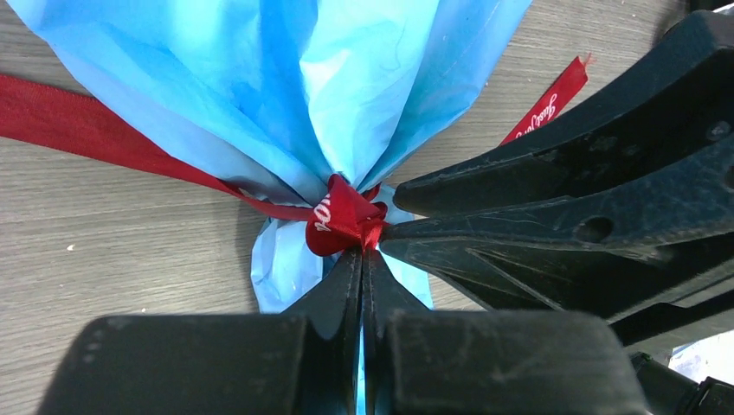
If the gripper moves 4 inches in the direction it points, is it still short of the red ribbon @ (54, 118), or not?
No.
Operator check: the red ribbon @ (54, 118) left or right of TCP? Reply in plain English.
With respect to the fingers, the red ribbon @ (54, 118) is located on the left.
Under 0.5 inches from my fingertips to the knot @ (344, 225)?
No.
